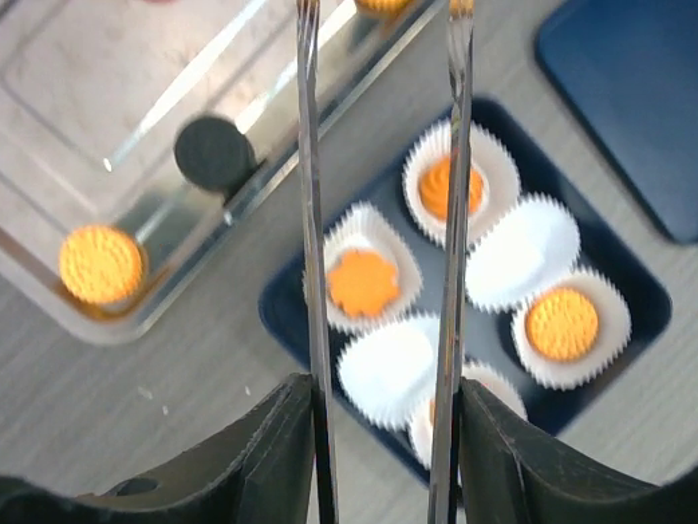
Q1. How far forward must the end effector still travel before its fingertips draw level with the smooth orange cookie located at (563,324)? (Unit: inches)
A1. 5.5 in.

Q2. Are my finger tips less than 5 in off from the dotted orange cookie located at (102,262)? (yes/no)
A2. No.

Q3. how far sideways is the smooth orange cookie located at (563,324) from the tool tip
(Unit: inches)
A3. Right 4.5 in.

